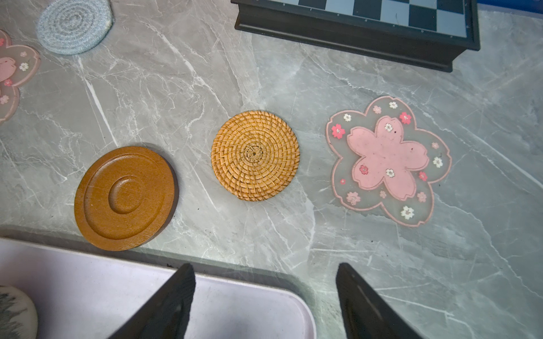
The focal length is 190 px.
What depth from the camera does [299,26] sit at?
263mm

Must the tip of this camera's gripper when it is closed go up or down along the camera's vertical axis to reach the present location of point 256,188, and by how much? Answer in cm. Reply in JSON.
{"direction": "up", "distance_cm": 2.5}

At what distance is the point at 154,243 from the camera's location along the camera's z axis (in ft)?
0.702

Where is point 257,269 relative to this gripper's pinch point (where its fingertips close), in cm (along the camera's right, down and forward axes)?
(-1.0, 5.5, 11.2)

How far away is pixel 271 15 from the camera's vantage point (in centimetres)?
25.9

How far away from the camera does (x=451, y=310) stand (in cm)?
19.9

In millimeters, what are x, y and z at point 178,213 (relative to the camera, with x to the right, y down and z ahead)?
(-101, 52, 222)

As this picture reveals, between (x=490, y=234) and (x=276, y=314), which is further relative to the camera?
(x=490, y=234)

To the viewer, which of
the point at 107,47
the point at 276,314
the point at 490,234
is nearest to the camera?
the point at 276,314

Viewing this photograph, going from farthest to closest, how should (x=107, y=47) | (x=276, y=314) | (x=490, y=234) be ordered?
(x=107, y=47) → (x=490, y=234) → (x=276, y=314)

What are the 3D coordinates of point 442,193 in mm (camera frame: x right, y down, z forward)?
(212, 32, 228)

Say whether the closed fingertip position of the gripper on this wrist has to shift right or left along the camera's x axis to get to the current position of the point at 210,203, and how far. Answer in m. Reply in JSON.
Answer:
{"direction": "left", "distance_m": 0.065}

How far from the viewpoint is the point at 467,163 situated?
0.237 m

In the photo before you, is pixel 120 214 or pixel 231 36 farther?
pixel 231 36

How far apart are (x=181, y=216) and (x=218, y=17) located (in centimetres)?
27.5

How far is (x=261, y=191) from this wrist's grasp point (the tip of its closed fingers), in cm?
12.9

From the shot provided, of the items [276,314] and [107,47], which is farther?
[107,47]

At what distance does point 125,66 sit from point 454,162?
453 millimetres

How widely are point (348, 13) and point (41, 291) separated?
46.0 cm

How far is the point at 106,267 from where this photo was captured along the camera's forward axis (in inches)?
8.05

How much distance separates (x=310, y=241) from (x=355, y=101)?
0.594 feet

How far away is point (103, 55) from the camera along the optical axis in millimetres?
271

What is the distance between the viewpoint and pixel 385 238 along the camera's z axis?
21.6 centimetres

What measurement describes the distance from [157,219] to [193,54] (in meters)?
0.213

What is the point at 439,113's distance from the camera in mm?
254

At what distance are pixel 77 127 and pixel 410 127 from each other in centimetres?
43.1

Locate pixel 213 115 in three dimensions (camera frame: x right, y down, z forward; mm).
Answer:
(-69, -62, 251)
